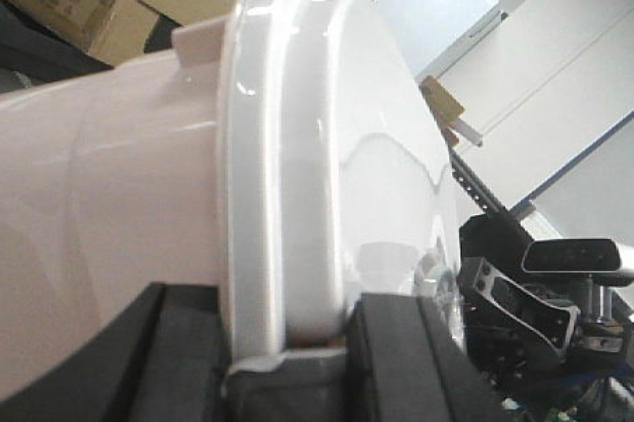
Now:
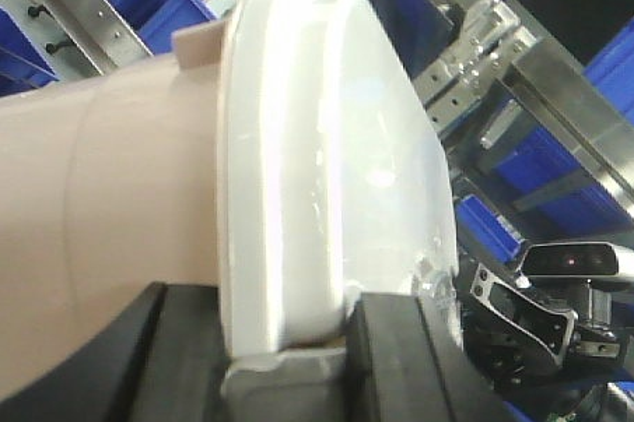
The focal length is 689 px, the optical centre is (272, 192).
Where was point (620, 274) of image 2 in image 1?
[622, 269]
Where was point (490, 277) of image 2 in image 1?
[493, 271]
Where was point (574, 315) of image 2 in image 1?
[576, 309]
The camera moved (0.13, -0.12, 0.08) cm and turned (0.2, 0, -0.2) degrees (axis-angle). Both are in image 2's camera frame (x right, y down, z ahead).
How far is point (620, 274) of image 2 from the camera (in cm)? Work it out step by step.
In image 1: (622, 269)
Lens distortion: small
Without the rotation = (622, 269) rotated by (-0.2, 0, 0.2) degrees = (622, 273)
Parallax in x = 622 - 620 = 2 px, too small to triangulate
Depth ≈ 42.3 cm
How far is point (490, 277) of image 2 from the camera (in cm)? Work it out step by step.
In image 1: (493, 271)
Lens distortion: small
Without the rotation = (493, 271) rotated by (-0.2, 0, 0.2) degrees = (493, 274)
Parallax in x = 493 - 490 = 3 px, too small to triangulate
Depth ≈ 40.1 cm
